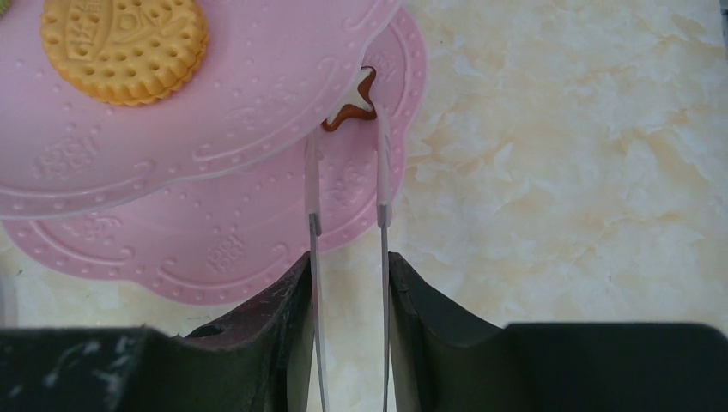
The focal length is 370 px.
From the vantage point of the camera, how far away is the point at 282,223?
22.1 cm

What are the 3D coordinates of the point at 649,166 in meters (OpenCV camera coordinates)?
(0.198, -0.029, 0.255)

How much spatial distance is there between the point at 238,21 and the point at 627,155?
0.261 meters

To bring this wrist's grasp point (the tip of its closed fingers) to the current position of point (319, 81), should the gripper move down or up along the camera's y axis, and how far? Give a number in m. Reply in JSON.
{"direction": "up", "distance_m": 0.061}

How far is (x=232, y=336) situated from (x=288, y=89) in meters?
0.083

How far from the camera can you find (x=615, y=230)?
0.247 m

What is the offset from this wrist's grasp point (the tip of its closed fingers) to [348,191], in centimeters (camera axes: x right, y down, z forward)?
(-0.5, -3.1, 7.6)

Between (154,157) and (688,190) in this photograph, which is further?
(688,190)

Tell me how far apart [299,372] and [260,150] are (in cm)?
6.3

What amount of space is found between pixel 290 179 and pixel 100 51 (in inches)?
4.84

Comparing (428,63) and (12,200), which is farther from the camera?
(428,63)

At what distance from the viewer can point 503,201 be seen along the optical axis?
0.796ft

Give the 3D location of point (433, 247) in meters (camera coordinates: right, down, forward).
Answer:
(0.044, 0.025, 0.235)

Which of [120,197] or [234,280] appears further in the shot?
[234,280]

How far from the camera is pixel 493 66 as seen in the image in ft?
0.834

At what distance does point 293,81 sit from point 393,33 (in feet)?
0.447

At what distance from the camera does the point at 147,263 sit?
0.674 ft

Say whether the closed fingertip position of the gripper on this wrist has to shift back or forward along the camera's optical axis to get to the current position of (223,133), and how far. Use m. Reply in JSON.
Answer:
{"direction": "back", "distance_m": 0.032}

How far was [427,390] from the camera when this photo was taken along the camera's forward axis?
0.215ft

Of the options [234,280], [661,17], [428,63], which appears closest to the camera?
[234,280]

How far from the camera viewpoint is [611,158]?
0.253 metres

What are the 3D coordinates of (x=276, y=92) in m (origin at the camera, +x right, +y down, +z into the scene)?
(-0.029, -0.039, 0.123)

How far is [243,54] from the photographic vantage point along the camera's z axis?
0.129m

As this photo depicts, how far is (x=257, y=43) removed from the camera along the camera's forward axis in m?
0.130

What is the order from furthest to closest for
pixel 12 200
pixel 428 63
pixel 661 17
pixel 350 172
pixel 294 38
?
pixel 661 17, pixel 428 63, pixel 350 172, pixel 294 38, pixel 12 200

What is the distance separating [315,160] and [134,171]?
0.122 meters

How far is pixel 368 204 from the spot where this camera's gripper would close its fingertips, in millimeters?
75
